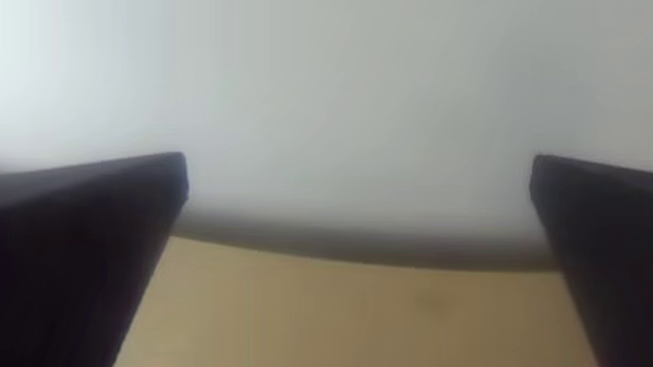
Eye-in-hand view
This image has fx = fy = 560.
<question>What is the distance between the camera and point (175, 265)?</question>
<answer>~58.7 centimeters</answer>
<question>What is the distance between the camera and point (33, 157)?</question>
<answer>~80.8 centimeters</answer>
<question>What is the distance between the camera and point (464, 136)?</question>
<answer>~57.6 centimeters</answer>
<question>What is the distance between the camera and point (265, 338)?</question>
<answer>~50.9 centimeters</answer>
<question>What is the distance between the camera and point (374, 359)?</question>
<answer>~48.0 centimeters</answer>
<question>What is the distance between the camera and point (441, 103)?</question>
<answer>~55.8 centimeters</answer>
